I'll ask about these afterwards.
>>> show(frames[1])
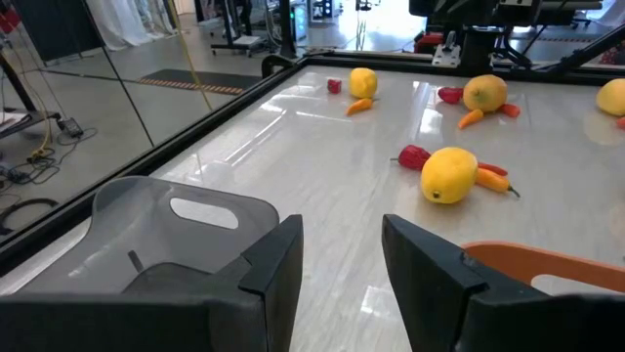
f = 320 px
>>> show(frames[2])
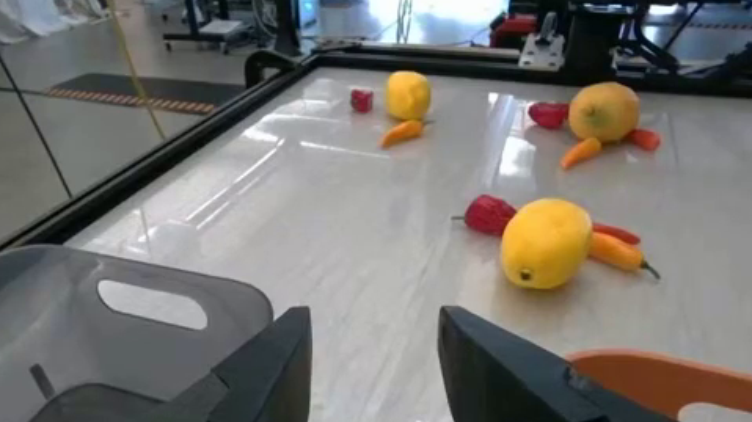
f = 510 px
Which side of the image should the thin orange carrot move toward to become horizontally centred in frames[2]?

Left

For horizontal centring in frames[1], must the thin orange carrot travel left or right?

Left

